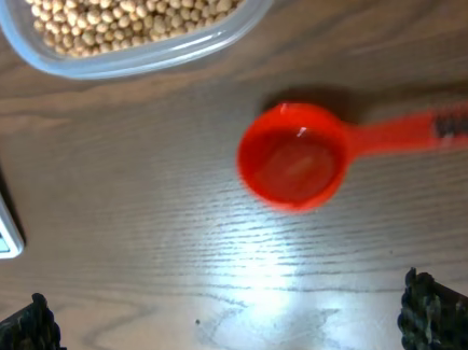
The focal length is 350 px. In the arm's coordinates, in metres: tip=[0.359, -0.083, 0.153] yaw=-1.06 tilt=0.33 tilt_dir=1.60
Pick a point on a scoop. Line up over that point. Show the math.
Scoop: at (300, 147)
Where the gripper would land: (283, 187)
Gap right in the image ≈ 0.007 m
Gap up in the image ≈ 0.026 m
Image right, in the arm's axes = (cos(yaw), sin(yaw)) = (cos(-1.06), sin(-1.06)) = (0.489, -0.872)
Image up, in the arm's axes = (-sin(yaw), cos(yaw)) = (0.872, 0.489)
Move = gap right * image right + gap up * image up = 0.007 * (0.489, -0.872) + 0.026 * (0.872, 0.489) = (0.026, 0.007) m
Goal = tip + move = (0.359, -0.083) + (0.026, 0.007) = (0.385, -0.076) m
Length of the move = sqrt(0.026^2 + 0.007^2) = 0.027 m
Lined up before moving (within 0.02 m)? 0.027 >= 0.02, so no
